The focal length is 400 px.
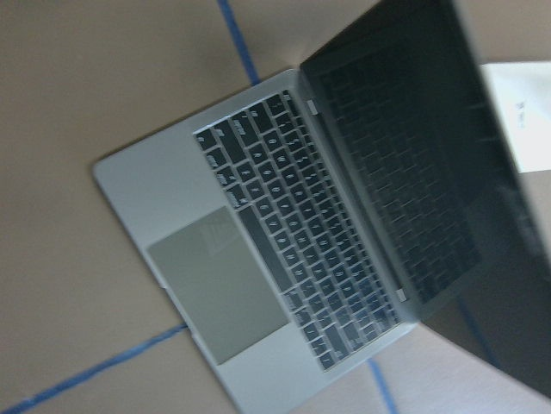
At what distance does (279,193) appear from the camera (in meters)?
0.398

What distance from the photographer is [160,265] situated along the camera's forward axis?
0.378 m

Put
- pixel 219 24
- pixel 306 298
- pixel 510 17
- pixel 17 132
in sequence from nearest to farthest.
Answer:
pixel 17 132 < pixel 219 24 < pixel 306 298 < pixel 510 17

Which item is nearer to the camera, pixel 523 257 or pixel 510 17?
pixel 523 257

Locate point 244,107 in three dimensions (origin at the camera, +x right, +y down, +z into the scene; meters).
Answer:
(-0.029, -0.097, 0.381)

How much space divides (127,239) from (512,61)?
1.498 ft

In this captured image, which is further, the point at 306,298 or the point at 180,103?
the point at 306,298

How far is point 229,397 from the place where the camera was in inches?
16.19

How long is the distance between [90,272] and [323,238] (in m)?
0.225

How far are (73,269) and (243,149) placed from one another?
0.623 ft

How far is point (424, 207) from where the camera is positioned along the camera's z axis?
34.0 centimetres

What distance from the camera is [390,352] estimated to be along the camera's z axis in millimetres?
452

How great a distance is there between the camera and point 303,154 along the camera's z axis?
40.0cm

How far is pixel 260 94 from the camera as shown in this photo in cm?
38.3

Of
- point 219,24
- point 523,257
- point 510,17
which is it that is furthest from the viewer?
point 510,17

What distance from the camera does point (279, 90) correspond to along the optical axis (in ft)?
1.272

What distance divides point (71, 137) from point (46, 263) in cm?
11.4

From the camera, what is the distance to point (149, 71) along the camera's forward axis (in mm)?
361

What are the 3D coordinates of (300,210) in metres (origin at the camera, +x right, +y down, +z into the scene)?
(0.025, 0.001, 0.405)

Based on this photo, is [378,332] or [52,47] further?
[378,332]

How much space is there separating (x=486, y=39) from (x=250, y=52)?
26.6 centimetres

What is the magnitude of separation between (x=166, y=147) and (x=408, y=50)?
0.726ft

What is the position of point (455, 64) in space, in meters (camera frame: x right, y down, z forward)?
(0.097, -0.078, 0.216)
